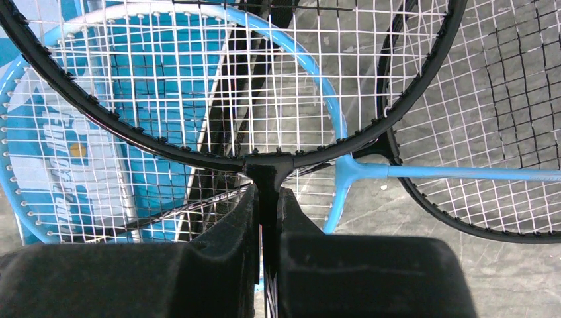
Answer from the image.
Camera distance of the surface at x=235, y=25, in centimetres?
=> 17.3 centimetres.
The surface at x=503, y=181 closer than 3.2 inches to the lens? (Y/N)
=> N.
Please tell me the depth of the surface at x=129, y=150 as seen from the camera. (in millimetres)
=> 212 millimetres.
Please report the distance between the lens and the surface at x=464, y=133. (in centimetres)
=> 18.7 centimetres.
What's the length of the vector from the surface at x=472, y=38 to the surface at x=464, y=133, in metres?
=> 0.058 metres.
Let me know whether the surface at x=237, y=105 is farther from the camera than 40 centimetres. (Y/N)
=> N.
